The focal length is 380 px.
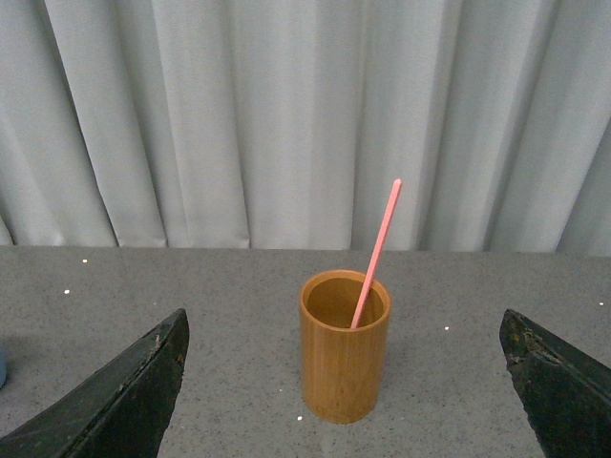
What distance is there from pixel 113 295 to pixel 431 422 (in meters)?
0.44

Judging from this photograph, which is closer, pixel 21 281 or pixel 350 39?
pixel 350 39

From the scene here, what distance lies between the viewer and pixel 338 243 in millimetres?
639

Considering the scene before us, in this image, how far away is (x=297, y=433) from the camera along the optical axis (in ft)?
1.20

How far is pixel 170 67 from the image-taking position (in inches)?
18.73

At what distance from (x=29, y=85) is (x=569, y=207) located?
81.1cm

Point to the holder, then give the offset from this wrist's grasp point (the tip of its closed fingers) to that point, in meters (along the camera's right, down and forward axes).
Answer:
[344,348], offset (0.024, 0.074, 0.217)

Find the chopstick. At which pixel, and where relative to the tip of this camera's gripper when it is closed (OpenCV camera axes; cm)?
[377,252], offset (5.8, -0.5, 24.7)

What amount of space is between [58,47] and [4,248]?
37.2 centimetres

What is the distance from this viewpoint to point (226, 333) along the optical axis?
0.48 m

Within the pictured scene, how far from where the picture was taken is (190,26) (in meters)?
0.46

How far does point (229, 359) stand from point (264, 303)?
10.1cm

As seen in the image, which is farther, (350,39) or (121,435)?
(350,39)

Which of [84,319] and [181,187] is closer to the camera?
[84,319]

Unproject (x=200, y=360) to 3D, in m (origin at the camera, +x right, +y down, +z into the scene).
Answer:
(-0.123, 0.147, 0.440)

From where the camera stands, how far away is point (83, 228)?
24.79 inches

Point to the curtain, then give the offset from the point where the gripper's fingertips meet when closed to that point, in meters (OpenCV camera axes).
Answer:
[240,114], offset (-0.103, -0.195, 0.452)

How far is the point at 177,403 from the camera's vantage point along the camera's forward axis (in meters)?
0.39

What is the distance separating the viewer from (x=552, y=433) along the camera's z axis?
81 mm

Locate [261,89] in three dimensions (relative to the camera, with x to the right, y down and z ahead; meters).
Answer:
(-0.062, -0.202, 0.531)
